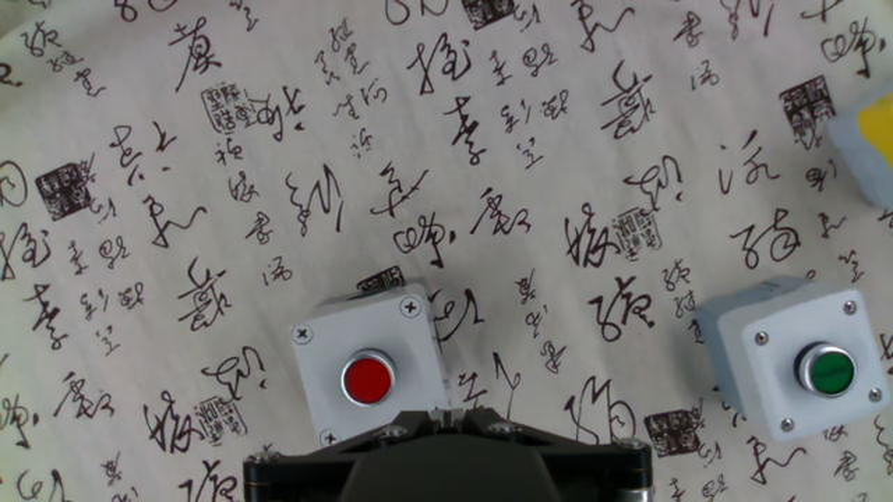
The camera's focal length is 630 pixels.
1. The green button at (x=832, y=371) — how wide is it in reality? No need to be exact.
1 in.
2. The red button at (x=367, y=381) — how wide is it in reality? No need to be exact.
1 in.
